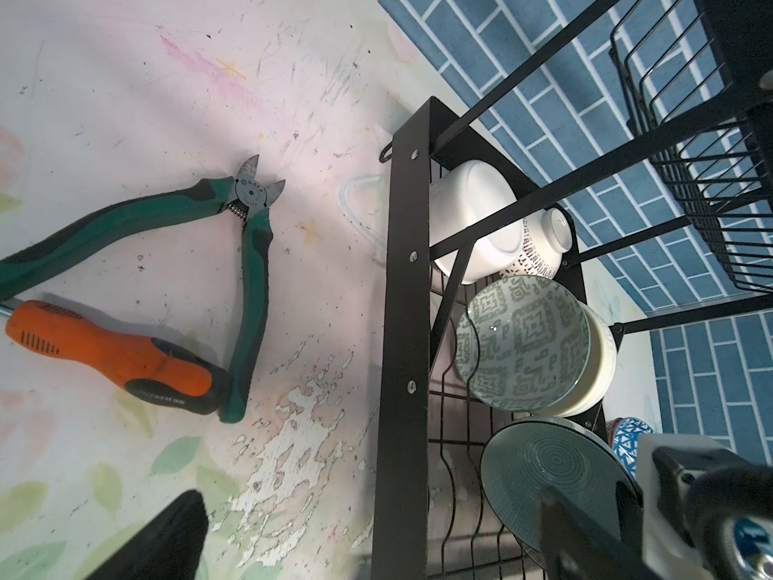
On which side, left or right, of the fingers is the white bowl near (474,192)? Tell me briefly.
Answer: Right, no doubt.
From the camera's perspective on the wrist, up or down to point at the dish rack near (753,109)? Answer in a sentence.
Answer: Go up to aim at the dish rack near (753,109).
how far left-right is the patterned bowl near (524,335) relative to the hand
Roughly is fine. Tell me briefly.
Answer: 165 mm to the right, approximately.
Which direction, left or right, aligns the end effector with the dish rack near (753,109)? Tell me briefly.
Answer: Right, no doubt.
how far is the white bowl near (474,192) off the gripper line vertically in the hand cam
Roughly is fine. Tell me briefly.
Answer: 39 mm up in the wrist view.
How far is the patterned bowl near (524,335) in front of your fingers, counting only the gripper's forward direction? Roughly is fine. Tell me briefly.
Answer: 232 mm or so.
